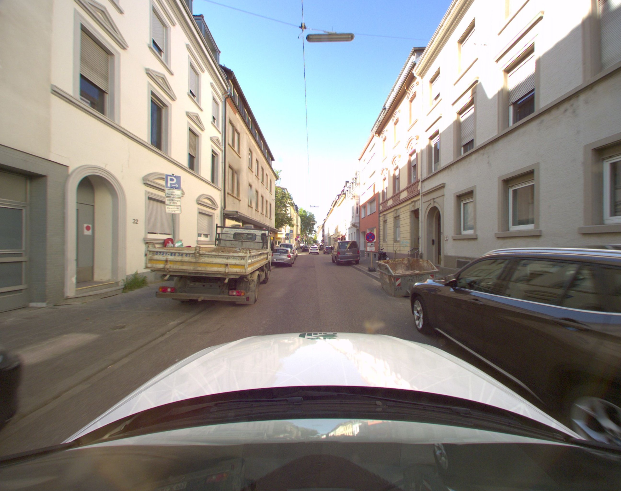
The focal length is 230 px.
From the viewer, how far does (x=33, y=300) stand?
527 centimetres

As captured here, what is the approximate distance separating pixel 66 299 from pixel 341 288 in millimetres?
7544

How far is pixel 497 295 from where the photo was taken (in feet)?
8.18

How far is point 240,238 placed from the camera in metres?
8.88

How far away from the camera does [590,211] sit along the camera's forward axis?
16.5 ft

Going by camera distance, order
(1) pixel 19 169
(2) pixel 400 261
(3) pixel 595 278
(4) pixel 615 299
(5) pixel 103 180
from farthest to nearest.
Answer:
(2) pixel 400 261
(5) pixel 103 180
(1) pixel 19 169
(3) pixel 595 278
(4) pixel 615 299

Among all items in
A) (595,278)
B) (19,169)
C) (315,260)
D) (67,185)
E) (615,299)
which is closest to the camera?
(615,299)

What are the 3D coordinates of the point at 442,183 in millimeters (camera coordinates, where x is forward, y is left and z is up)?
(10488, -5767, 2700)

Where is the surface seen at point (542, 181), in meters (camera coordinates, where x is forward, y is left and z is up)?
(6.06, -5.94, 1.60)

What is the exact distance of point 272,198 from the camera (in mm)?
33718

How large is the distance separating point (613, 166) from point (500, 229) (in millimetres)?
2663

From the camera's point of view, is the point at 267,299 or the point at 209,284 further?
the point at 267,299

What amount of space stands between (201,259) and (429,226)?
36.6 feet

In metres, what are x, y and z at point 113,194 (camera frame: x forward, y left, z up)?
(7.09, 6.15, 1.50)

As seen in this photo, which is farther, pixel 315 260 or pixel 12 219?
pixel 315 260

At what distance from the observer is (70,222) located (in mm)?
5682

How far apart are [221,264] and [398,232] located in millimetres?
14340

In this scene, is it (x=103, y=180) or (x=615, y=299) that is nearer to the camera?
(x=615, y=299)

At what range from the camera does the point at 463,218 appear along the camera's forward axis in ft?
31.4

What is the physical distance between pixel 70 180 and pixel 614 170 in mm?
12650

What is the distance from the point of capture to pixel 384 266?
791cm

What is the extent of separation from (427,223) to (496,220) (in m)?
4.60

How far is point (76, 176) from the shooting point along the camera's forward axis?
19.2 feet
